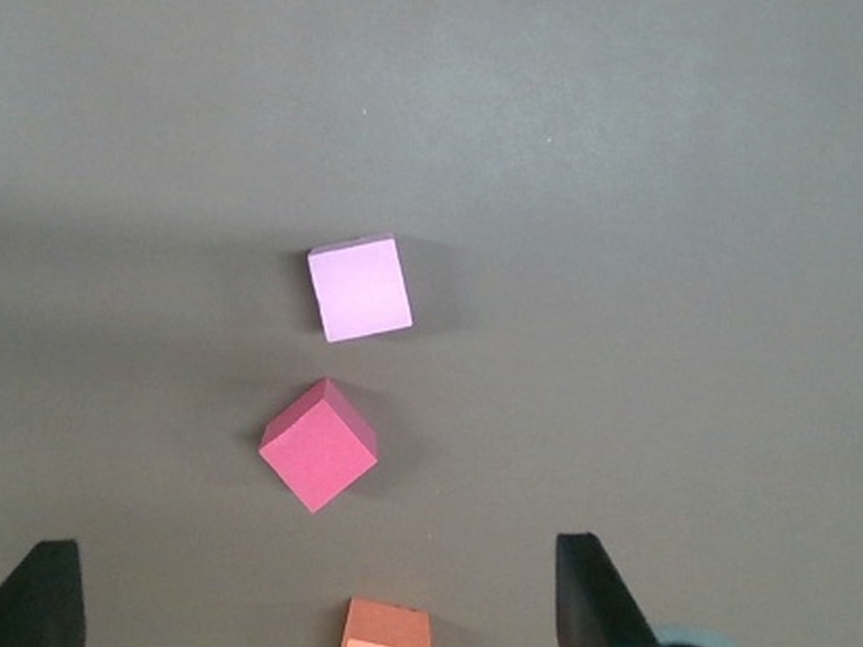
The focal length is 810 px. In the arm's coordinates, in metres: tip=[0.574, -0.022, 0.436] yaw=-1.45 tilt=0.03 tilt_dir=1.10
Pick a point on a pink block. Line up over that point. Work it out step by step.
Pink block: at (358, 275)
Spot straight below the gripper: (366, 284)
Error right in the image: about -0.005 m
Error up in the image: about 0.007 m
Image right, in the arm's axes = (cos(yaw), sin(yaw)) = (cos(-1.45), sin(-1.45)) = (0.121, -0.993)
Image up, in the arm's axes = (-sin(yaw), cos(yaw)) = (0.993, 0.121)
Move = error right * image right + error up * image up = -0.005 * (0.121, -0.993) + 0.007 * (0.993, 0.121) = (0.006, 0.006) m
Goal = tip + move = (0.574, -0.022) + (0.006, 0.006) = (0.580, -0.016) m
Length of the move = sqrt(0.006^2 + 0.006^2) = 0.008 m
Lined up before the move (within 0.02 m)? 0.008 < 0.02, so yes
